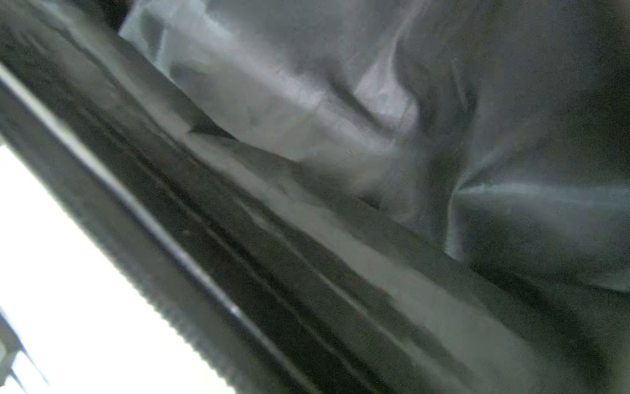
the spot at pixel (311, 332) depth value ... 0.107 m
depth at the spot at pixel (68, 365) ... 0.199 m
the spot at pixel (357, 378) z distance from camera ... 0.104 m
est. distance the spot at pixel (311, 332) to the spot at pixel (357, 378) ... 0.028 m
